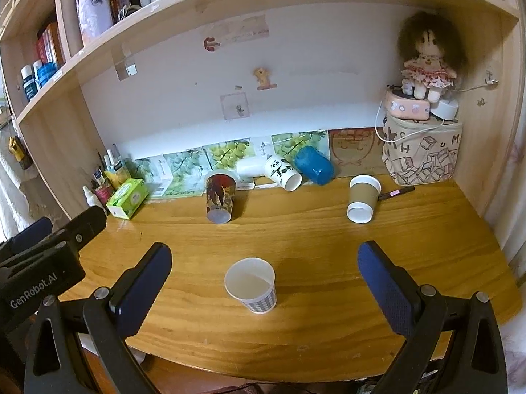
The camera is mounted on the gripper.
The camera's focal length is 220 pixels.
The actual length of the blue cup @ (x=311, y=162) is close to 11.2 centimeters.
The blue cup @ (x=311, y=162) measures 6.9 centimeters across.
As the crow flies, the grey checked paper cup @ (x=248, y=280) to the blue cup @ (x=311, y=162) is 34.8 centimeters.
